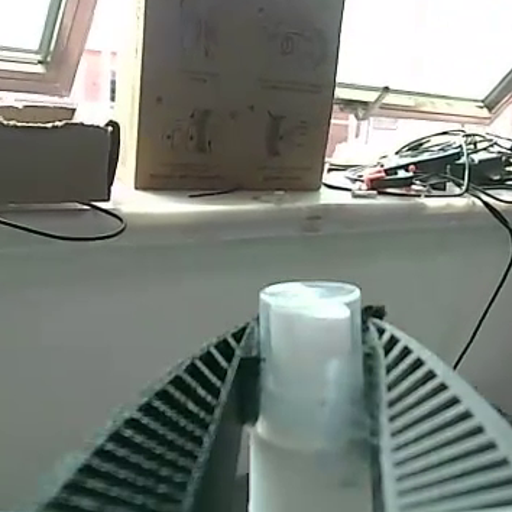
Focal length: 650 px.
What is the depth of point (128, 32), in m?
0.520
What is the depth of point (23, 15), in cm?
85.2
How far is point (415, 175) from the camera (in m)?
0.656
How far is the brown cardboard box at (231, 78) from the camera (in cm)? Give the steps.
Actual size ≈ 18.5 cm
Edge pixels: (120, 64), (332, 92)
Size in pixels = √((332 − 120)² + (92 − 64)²) = 214 px
Depth = focal length × actual size ÷ size in pixels = 650 × 18.5 ÷ 214 = 56.2 cm
